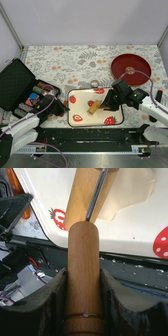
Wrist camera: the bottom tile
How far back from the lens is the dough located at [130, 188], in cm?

I'd say 20.5 cm.

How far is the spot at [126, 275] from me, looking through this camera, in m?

The camera is 0.314 m from the spot at [126, 275].

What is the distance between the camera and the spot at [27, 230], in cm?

Approximately 43.5 cm.

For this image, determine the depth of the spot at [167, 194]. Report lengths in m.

Close to 0.188 m.

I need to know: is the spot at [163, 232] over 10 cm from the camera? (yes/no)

yes

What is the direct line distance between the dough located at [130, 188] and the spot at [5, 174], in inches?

About 10.8 in.

